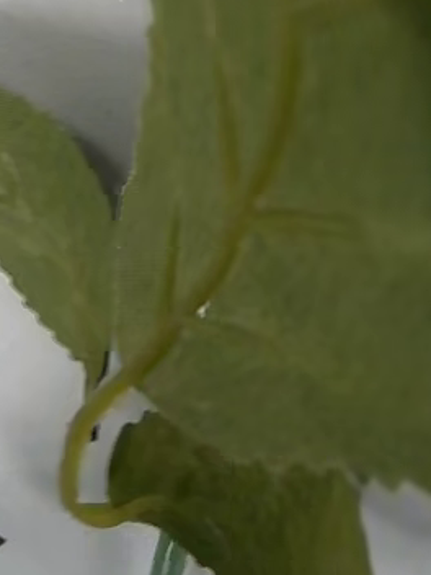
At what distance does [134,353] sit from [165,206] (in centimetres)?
2.2

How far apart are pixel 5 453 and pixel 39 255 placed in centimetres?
5.0

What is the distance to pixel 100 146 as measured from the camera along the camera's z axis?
75mm

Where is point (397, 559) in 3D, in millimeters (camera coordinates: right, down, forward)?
(31, 47, 114)

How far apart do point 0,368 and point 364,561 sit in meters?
0.07

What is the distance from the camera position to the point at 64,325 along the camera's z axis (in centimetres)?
8.9

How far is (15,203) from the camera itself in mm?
76

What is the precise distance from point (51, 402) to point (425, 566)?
7.1 cm

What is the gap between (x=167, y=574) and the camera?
0.419ft

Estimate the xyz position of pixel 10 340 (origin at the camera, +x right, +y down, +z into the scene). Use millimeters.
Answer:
(-32, 8, 99)

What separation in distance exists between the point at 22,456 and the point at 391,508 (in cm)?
6.3

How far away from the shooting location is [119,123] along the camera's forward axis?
0.07 m

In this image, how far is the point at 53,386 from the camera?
0.339 ft

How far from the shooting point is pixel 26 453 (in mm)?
113

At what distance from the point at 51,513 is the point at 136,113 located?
0.268ft

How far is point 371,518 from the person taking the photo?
10.5 cm

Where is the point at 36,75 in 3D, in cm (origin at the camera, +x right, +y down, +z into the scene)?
(-2.1, -2.5, 7.5)

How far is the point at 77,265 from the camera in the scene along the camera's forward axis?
8.0cm
